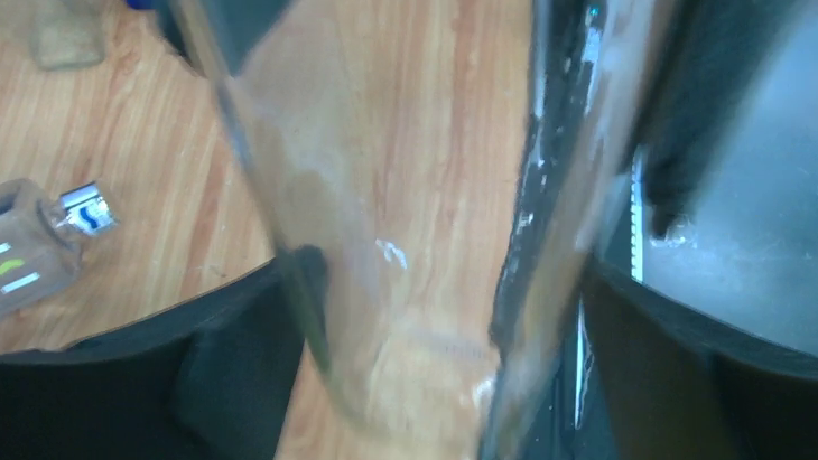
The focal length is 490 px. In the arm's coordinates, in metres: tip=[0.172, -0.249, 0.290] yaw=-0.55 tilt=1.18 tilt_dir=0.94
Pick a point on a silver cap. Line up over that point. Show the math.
Silver cap: pixel (87, 209)
Where the gripper would land: (387, 315)
Error right in the image: about -0.199 m
Error up in the image: about 0.054 m
Image right, in the arm's axes = (cos(yaw), sin(yaw)) = (cos(-0.55), sin(-0.55)) = (0.853, -0.523)
Image up, in the arm's axes = (-sin(yaw), cos(yaw)) = (0.523, 0.853)
Move = error right * image right + error up * image up = -0.199 * (0.853, -0.523) + 0.054 * (0.523, 0.853) = (-0.142, 0.150) m
Goal = tip + move = (0.172, -0.249) + (-0.142, 0.150) = (0.030, -0.099) m
Distance to move = sqrt((-0.142)^2 + 0.150^2) = 0.207 m
Lined up before the move (within 0.02 m)? 0.207 >= 0.02, so no
